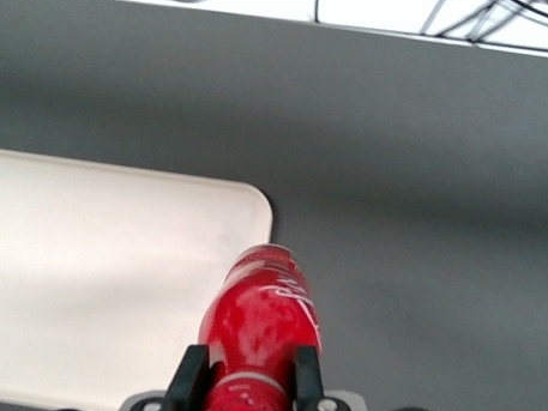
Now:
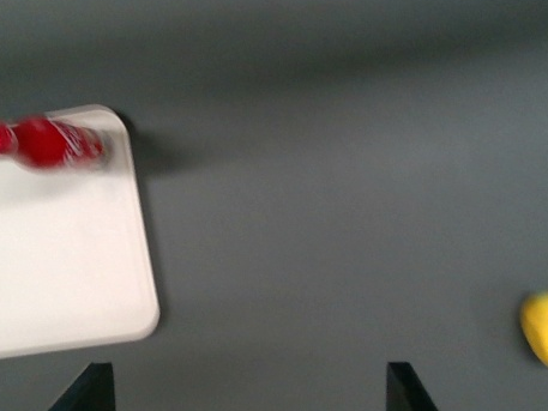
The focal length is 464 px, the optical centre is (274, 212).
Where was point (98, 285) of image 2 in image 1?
hidden
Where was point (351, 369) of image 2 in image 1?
out of view
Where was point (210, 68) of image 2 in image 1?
[368, 179]
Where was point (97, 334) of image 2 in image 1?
out of view
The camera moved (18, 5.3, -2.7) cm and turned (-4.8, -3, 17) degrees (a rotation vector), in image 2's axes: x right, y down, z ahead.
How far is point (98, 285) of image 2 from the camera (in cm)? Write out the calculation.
In image 1: hidden, so can't triangulate
Depth by eye ≈ 54.6 cm
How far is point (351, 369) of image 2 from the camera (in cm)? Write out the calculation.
In image 1: out of view, so can't triangulate
Depth by eye ≈ 54.0 cm
